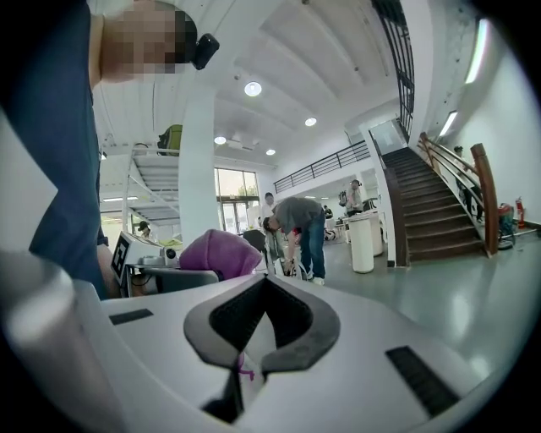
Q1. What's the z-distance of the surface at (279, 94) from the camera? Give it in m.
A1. 3.736m.

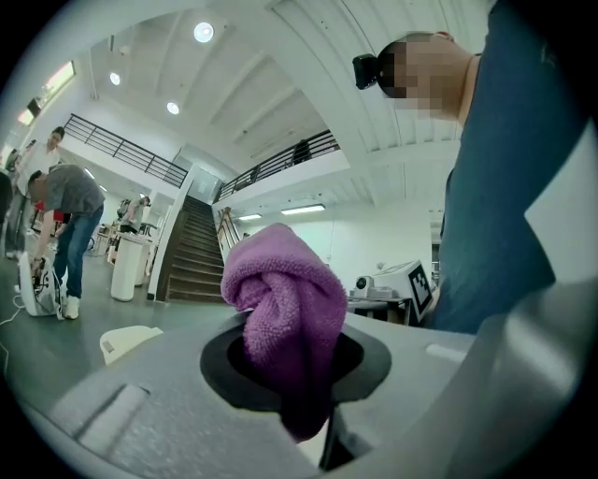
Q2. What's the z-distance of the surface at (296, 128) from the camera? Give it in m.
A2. 4.601m.

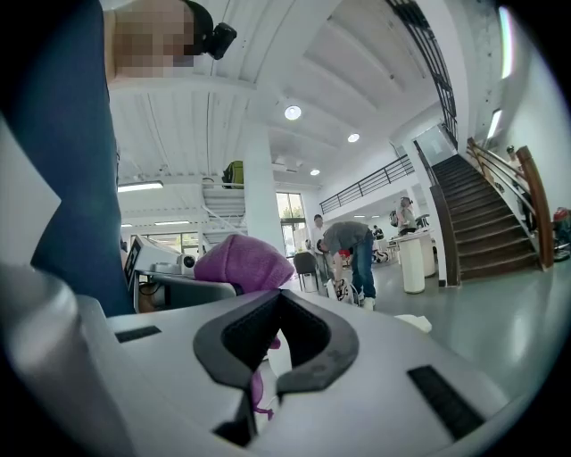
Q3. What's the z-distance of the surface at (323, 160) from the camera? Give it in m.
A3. 6.573m.

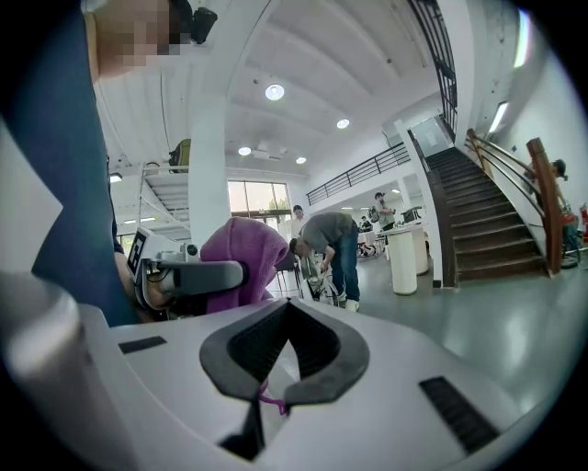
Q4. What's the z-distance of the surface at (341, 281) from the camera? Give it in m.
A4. 1.521m.

